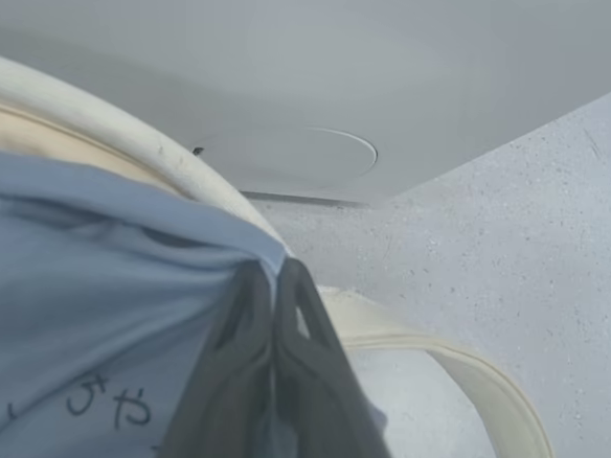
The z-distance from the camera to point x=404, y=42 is 17.7cm.
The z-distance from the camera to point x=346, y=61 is 18.8cm.
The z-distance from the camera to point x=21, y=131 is 12.5cm.
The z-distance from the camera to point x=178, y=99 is 20.3cm.
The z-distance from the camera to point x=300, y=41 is 17.2cm.
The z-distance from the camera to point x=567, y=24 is 17.1cm.
